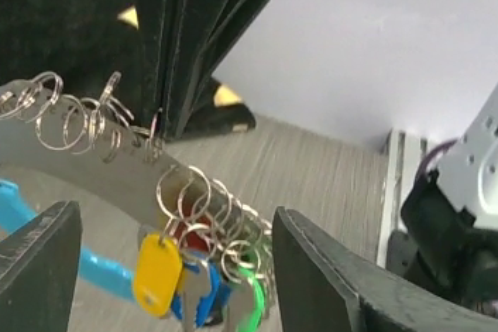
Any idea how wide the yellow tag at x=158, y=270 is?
1.9 cm
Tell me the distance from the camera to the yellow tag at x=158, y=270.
23.6 cm
